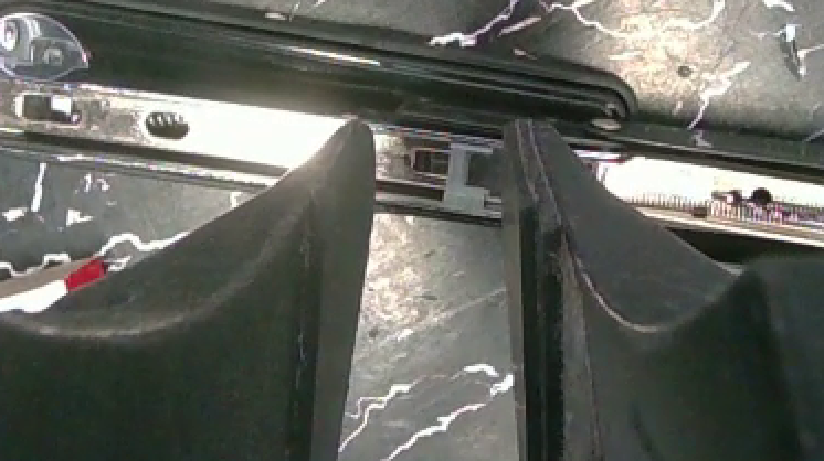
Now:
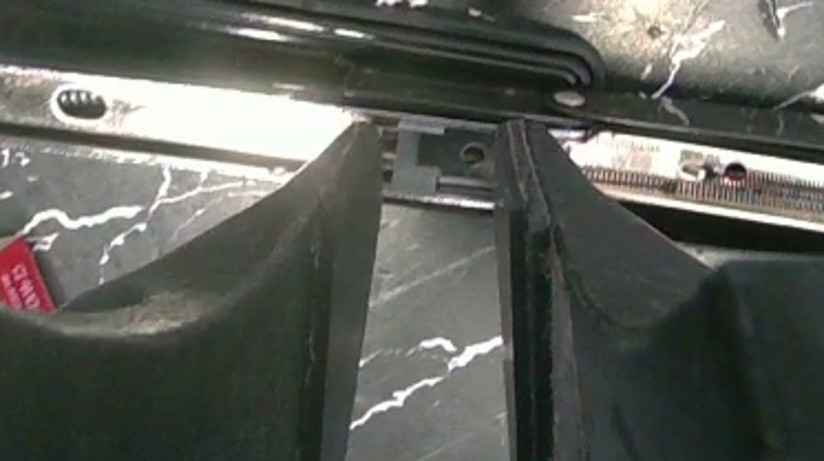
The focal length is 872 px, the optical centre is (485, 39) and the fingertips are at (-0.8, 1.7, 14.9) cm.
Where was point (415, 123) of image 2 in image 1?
[466, 146]
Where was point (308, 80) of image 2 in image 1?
[367, 107]
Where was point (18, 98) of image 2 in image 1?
[112, 119]
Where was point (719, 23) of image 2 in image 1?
[744, 63]
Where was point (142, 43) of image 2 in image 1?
[218, 73]
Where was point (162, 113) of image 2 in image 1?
[235, 136]
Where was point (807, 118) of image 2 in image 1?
out of view
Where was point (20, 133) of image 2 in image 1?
[112, 150]
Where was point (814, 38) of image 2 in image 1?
out of view
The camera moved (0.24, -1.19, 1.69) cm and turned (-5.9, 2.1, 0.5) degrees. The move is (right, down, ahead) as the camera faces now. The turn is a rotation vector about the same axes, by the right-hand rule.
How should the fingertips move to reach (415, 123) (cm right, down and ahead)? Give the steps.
Same point in image 1: (466, 146)
Lens distortion: small
Without the rotation = (466, 146) rotated by (5.9, -2.1, -0.5) degrees = (435, 56)
Disparity in y = 56 - 123 = -67 px
Pixels from centre = 56 - 39 = 17 px
Depth = (focal length * move down - pixels from centre * move ahead) / disparity = (872 * (-1.19) - 17 * 1.69) / (-67) = (-1037.68 - 28.73) / (-67) = -1066.41 / (-67) = 15.9 cm
Right of the camera = (x - centre x) * depth / focal length = (415 - 485) * 15.9 / 872 = -1.3 cm
Down from the camera = (y - centre y) * depth / focal length = (123 - 39) * 15.9 / 872 = 1.5 cm
From the fingertips = (right, down, depth) - fingertips = (-1.3, 1.5, 15.9) - (-0.8, 1.7, 14.9) = (-0.5, -0.2, 1.0) cm
Would the fingertips close on that exact spot? maybe
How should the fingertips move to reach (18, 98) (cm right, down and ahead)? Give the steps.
Same point in image 1: (112, 119)
Lens distortion: small
Without the rotation = (112, 119) rotated by (5.9, -2.1, -0.5) degrees = (76, 33)
Disparity in y = 33 - 98 = -65 px
Pixels from centre = 33 - 39 = -6 px
Depth = (focal length * move down - pixels from centre * move ahead) / disparity = (872 * (-1.19) - (-6) * 1.69) / (-65) = (-1037.68 - (-10.14)) / (-65) = -1027.54 / (-65) = 15.8 cm
Right of the camera = (x - centre x) * depth / focal length = (18 - 485) * 15.8 / 872 = -8.5 cm
Down from the camera = (y - centre y) * depth / focal length = (98 - 39) * 15.8 / 872 = 1.1 cm
From the fingertips = (right, down, depth) - fingertips = (-8.5, 1.1, 15.8) - (-0.8, 1.7, 14.9) = (-7.7, -0.6, 0.9) cm
Would the fingertips close on that exact spot? no
